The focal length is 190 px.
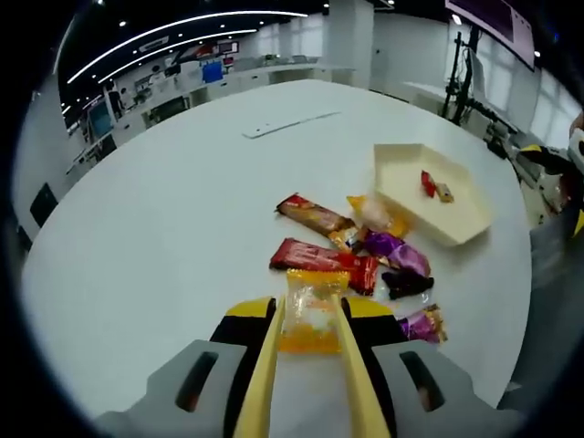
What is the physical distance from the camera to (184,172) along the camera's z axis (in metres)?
0.30

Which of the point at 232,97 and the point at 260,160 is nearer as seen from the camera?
the point at 260,160

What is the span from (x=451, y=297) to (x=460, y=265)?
0.152ft

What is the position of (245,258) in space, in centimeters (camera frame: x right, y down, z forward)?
(-6.1, 4.2, 18.2)

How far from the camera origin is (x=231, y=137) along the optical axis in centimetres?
38.2

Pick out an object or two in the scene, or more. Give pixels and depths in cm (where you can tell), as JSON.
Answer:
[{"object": "cream hexagonal tray", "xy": [456, 224], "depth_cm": 20.1}, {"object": "red snack", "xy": [427, 183], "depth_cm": 22.7}, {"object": "flat white strip", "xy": [287, 124], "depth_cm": 41.1}, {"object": "clear yellow-orange snack packet", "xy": [309, 310]}, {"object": "large white round table", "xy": [182, 210], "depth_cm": 22.9}]

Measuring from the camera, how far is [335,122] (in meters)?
0.42

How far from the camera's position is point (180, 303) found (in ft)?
0.47

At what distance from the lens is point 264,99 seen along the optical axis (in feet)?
2.05

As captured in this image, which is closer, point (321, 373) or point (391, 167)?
point (321, 373)

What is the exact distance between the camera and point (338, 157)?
1.009ft

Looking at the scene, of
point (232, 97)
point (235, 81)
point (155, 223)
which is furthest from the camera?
point (235, 81)

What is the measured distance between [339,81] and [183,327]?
4664mm

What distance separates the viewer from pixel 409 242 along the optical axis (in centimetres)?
19.1

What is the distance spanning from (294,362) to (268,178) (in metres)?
0.23

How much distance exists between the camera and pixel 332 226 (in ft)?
0.63

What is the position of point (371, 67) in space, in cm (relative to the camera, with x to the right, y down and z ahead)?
(165.0, -371.4, 356.7)

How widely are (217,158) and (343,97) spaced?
22.32 inches
